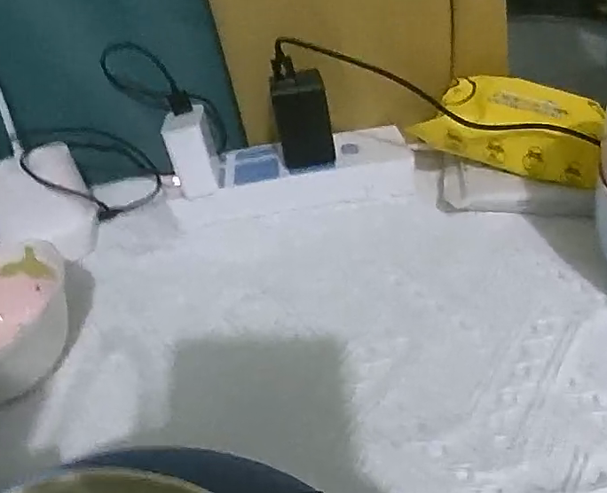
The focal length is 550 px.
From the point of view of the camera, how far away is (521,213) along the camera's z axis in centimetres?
36.5

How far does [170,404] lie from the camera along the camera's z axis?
271 millimetres

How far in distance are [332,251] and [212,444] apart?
6.21 inches

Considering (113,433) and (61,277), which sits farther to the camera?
(61,277)

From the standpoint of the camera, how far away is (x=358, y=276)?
337 millimetres

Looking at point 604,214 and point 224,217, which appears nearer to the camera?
point 604,214

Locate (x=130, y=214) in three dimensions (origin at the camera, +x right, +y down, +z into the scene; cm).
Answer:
(-14.5, -3.1, 44.7)

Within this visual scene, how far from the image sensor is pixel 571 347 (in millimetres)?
268

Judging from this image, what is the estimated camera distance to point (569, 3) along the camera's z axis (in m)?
0.575

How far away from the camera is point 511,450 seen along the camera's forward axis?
225 millimetres

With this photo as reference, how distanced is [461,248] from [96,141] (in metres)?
0.315

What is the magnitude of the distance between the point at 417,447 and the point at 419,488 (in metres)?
0.021

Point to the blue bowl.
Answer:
[263, 486]

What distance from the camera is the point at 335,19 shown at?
1.262ft

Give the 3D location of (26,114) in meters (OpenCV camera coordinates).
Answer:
(-0.235, -0.126, 0.427)

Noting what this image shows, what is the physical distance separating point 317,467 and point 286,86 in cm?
25.2

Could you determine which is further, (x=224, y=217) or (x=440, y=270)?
(x=224, y=217)

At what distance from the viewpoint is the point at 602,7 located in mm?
573
